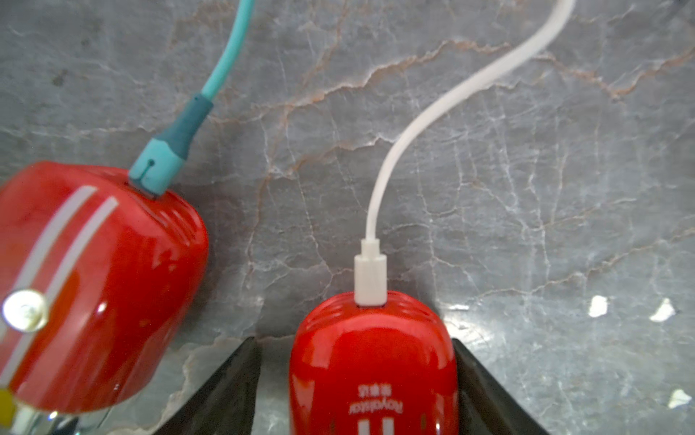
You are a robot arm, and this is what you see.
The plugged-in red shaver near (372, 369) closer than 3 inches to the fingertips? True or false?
true
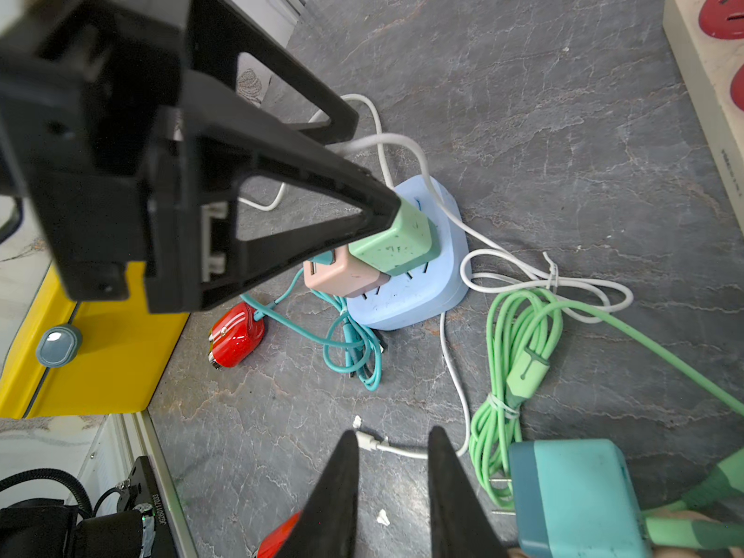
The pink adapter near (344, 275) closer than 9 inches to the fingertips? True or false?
true
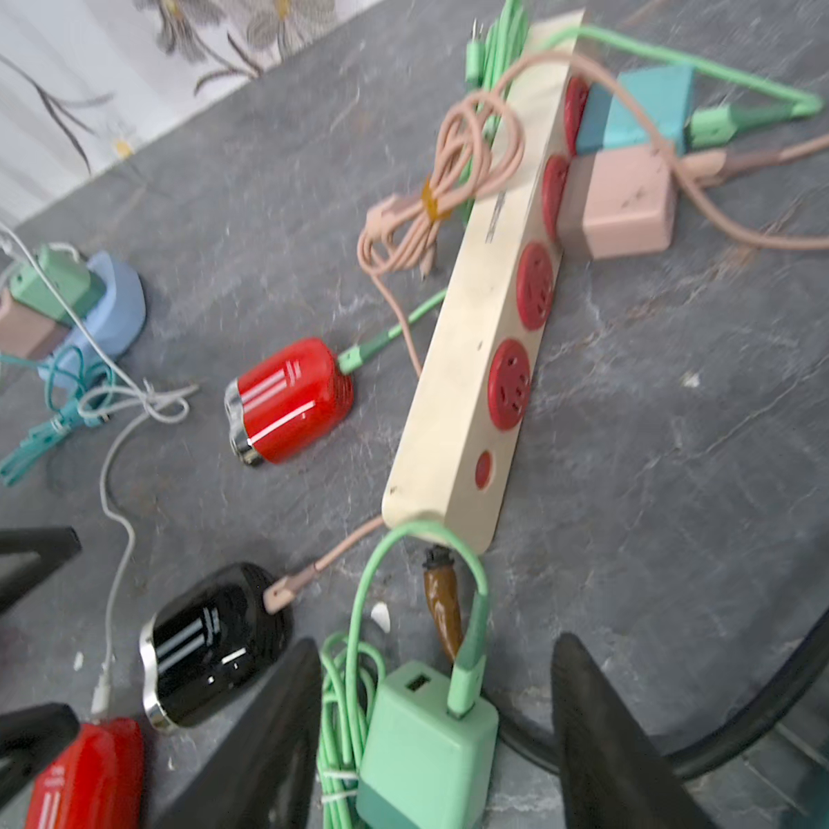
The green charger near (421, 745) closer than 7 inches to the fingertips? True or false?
true
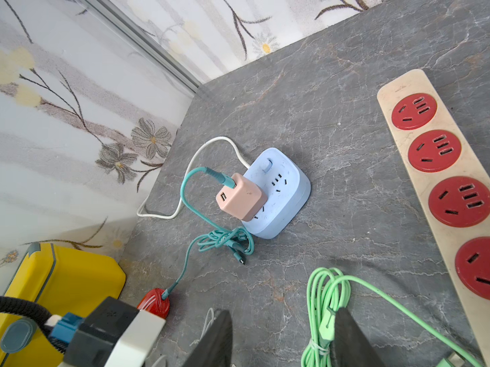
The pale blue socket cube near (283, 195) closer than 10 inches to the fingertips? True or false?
true
